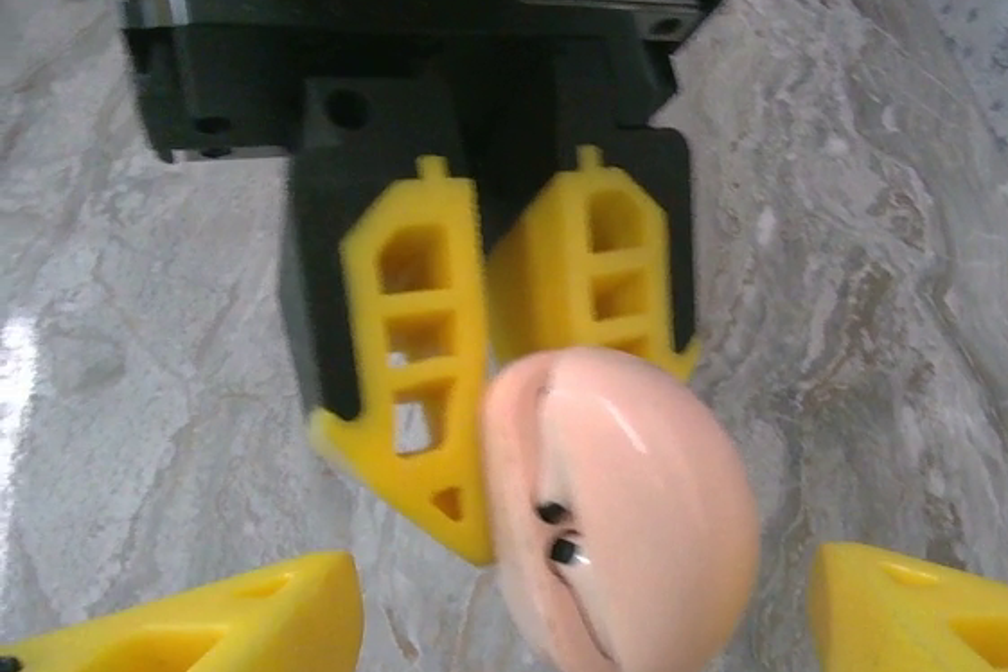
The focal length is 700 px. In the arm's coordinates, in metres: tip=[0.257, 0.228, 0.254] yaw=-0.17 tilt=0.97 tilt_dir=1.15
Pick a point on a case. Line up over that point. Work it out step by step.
Case: at (620, 539)
Where the gripper would land: (585, 580)
Offset right in the image ≈ 0.002 m
Offset up in the image ≈ 0.004 m
Image right, in the arm's axes = (cos(yaw), sin(yaw)) = (cos(-0.17), sin(-0.17)) = (0.986, -0.169)
Image up, in the arm's axes = (-sin(yaw), cos(yaw)) = (0.169, 0.986)
Move = offset right × image right + offset up × image up = 0.002 × (0.986, -0.169) + 0.004 × (0.169, 0.986) = (0.003, 0.004) m
Goal = tip + move = (0.257, 0.228) + (0.003, 0.004) = (0.260, 0.232) m
Distance to move = √(0.003² + 0.004²) = 0.005 m
Already lined up (within 0.02 m)? 0.005 < 0.02, so yes
